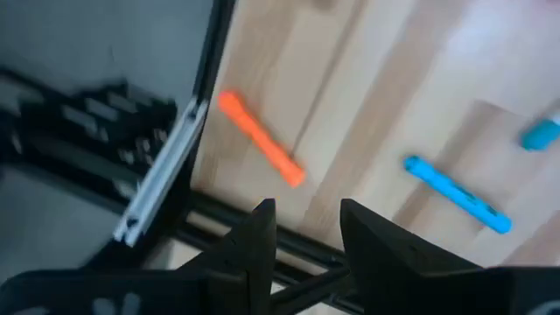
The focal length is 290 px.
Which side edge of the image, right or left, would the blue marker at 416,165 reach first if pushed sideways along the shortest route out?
Right.
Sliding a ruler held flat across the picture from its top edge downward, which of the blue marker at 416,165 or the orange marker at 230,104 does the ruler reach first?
The orange marker.
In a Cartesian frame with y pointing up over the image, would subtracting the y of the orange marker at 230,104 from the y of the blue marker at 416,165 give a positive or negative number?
Negative.
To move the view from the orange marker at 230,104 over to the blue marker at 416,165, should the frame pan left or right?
Right.
